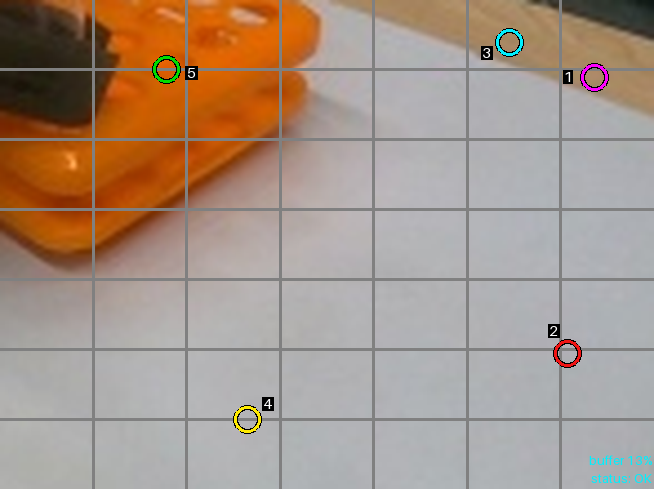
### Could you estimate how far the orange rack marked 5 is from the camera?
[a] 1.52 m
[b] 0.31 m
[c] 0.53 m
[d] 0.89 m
b

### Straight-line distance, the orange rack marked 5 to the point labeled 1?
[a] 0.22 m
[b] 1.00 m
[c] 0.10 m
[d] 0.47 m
a

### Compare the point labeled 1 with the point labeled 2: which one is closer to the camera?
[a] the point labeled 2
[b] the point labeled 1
a

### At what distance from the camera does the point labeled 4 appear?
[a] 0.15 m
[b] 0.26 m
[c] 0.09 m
b

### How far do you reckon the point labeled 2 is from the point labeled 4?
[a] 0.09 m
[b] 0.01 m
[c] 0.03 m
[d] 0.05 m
a

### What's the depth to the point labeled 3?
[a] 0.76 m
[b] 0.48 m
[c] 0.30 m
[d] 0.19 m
b

